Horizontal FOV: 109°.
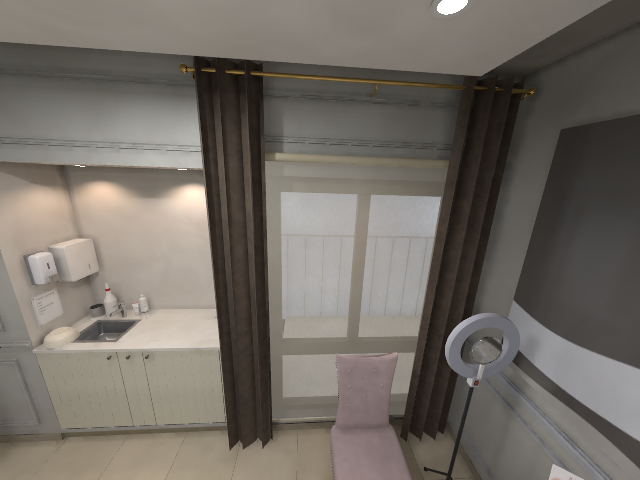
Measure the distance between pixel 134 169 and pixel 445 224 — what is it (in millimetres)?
2526

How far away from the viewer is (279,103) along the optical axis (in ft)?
4.658

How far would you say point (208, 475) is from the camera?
1768 millimetres

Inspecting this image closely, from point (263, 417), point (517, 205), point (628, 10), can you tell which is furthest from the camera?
point (263, 417)

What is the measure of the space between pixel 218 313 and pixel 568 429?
208.8 centimetres

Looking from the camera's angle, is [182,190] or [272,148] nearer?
[272,148]

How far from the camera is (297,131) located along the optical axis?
1.468 m

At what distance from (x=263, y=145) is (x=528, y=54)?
4.998ft

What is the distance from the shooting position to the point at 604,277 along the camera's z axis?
1.033 meters

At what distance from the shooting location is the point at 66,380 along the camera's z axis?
1.826 m

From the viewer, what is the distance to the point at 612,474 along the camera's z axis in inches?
40.05

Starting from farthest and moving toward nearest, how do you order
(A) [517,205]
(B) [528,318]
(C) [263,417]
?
(C) [263,417] → (A) [517,205] → (B) [528,318]

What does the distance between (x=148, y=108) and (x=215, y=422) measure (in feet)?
8.268

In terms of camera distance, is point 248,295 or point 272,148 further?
point 248,295

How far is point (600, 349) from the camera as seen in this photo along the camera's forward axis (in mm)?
1043

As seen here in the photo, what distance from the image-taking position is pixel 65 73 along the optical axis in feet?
4.255

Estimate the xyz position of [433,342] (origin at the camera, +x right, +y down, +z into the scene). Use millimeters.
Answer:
(901, 814, 1811)

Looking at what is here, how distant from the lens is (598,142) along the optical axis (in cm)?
106.2

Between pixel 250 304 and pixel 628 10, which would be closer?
pixel 628 10

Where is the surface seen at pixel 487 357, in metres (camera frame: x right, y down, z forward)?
(0.928, 0.651, 1.264)

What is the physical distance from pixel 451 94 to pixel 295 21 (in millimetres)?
1223

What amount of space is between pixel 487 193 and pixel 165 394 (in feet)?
9.572

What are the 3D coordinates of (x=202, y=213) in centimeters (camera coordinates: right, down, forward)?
(-108.0, -24.4, 209.6)
